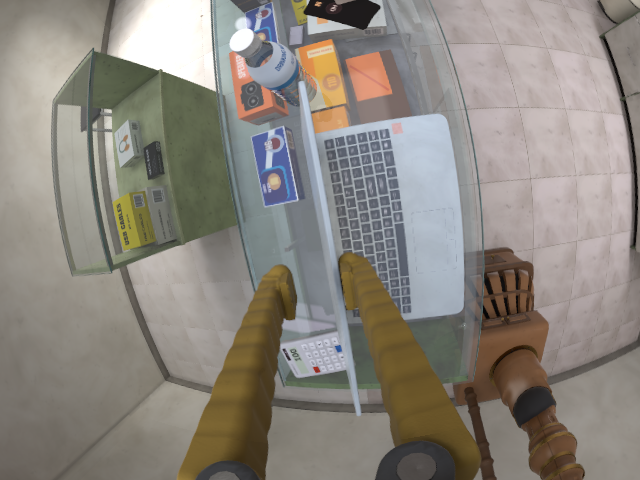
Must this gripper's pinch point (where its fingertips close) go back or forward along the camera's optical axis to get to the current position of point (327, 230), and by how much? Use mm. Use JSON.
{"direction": "back", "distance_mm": 24}

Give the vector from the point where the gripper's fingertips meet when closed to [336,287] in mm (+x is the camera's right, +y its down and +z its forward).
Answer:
(16, 2, -14)

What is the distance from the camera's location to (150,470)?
1098 mm

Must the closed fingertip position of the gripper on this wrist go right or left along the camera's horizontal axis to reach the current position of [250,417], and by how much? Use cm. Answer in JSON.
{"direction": "left", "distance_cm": 2.1}

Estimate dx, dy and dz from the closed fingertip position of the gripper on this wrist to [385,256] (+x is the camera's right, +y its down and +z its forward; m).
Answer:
(0.113, -0.010, 0.202)

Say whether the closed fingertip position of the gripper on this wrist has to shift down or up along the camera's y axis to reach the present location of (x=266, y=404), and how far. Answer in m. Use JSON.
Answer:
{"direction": "down", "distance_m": 0.031}

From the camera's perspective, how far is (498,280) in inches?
37.02

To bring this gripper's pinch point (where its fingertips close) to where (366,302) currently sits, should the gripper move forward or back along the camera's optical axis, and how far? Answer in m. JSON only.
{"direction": "back", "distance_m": 0.088}

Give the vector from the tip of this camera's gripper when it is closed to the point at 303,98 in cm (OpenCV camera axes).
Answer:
(-1.1, -15.0, -4.4)

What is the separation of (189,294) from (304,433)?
1411mm

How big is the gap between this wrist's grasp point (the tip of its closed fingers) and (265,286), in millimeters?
50

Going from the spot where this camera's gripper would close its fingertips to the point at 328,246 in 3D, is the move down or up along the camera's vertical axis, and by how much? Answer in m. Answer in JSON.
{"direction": "up", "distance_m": 0.032}

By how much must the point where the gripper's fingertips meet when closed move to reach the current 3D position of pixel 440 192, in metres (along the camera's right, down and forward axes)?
(0.197, -0.114, 0.156)

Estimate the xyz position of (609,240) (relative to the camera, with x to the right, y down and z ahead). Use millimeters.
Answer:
(2015, 3, 1008)

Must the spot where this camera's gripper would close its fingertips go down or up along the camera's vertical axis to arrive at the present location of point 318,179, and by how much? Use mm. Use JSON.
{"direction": "up", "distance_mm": 85}

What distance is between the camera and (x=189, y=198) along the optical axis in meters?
1.142

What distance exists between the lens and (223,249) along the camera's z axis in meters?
1.727

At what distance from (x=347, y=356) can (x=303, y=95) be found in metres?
0.233

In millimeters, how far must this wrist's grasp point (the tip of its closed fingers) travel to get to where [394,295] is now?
259
